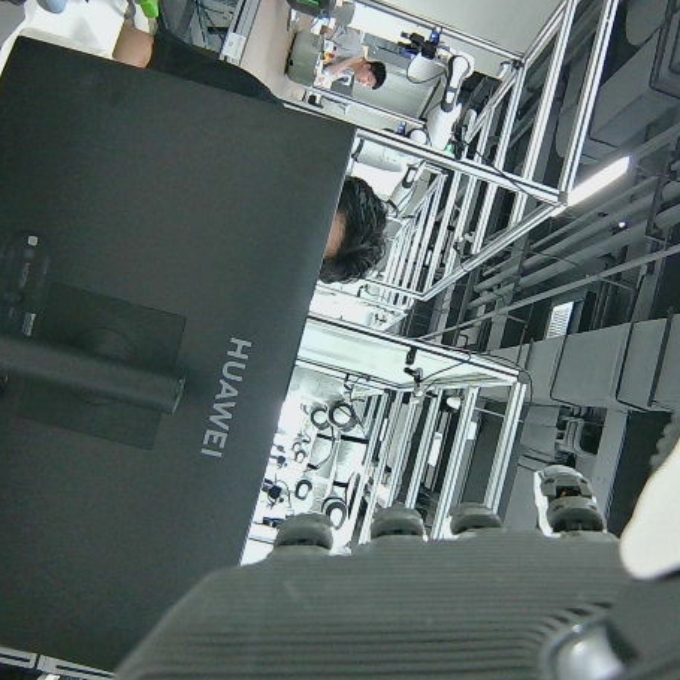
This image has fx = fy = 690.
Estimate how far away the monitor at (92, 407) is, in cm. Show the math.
Real span ≈ 52.3 cm
Edge pixels: (28, 649), (180, 80)
Span in pixels = sqrt((180 - 28)^2 + (649 - 80)^2) = 589 px
Distance = focal length * real span / span in pixels = 690 * 52.3 / 589 = 61.3 cm
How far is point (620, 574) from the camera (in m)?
0.094
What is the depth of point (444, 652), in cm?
8.0
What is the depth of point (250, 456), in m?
0.618
